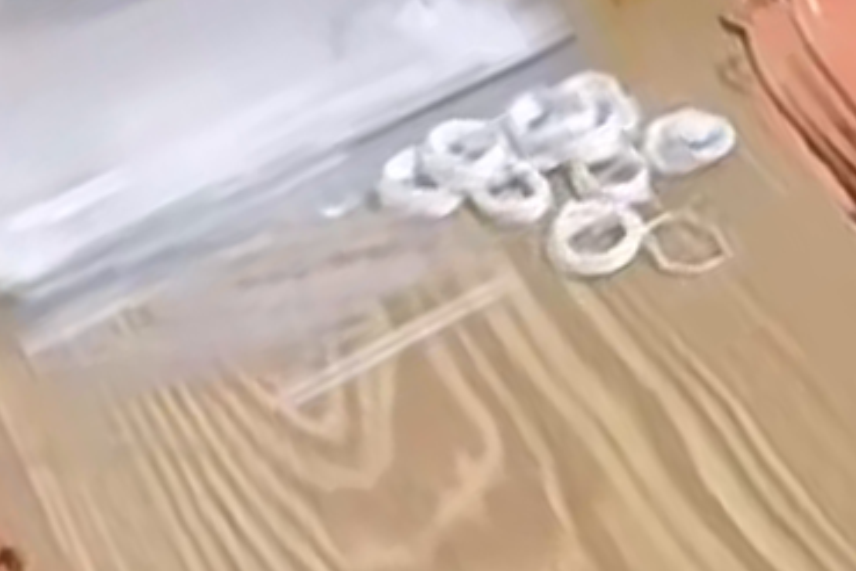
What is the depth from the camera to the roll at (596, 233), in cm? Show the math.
Edge pixels: (547, 238), (643, 238)
True size across the line of sight ≈ 2.9 cm
Apparent size = 643 - 547 = 96 px
Focal length ≈ 1850 px
Depth = focal length × true size / apparent size = 1850 × 2.9 / 96 = 55.9 cm
